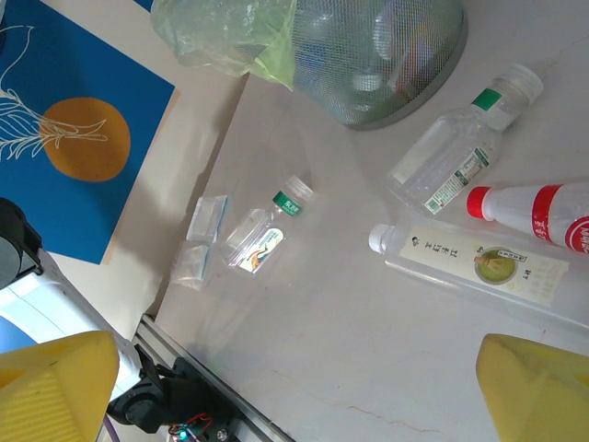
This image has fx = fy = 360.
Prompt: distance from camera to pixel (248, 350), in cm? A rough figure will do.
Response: 52 cm

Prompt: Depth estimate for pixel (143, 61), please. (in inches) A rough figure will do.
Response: 29 in

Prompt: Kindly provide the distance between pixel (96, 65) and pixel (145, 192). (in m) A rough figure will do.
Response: 0.26 m

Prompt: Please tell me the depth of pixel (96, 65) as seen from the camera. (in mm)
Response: 691 mm

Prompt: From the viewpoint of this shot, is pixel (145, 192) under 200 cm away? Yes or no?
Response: Yes

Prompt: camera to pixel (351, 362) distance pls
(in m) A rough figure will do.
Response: 0.39 m

